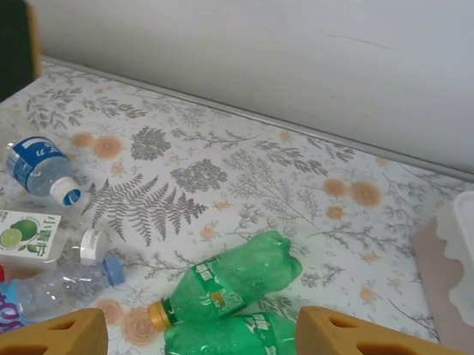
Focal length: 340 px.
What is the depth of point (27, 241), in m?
0.365
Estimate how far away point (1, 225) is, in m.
0.373
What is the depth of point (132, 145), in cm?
48.4
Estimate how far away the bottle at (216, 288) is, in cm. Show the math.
Real size: about 15.3 cm
Edges: (151, 321), (288, 252)
Size in pixels = sqrt((288 - 151)^2 + (321 - 252)^2) = 153 px
Depth = focal length * real size / size in pixels = 340 * 15.3 / 153 = 34.0 cm
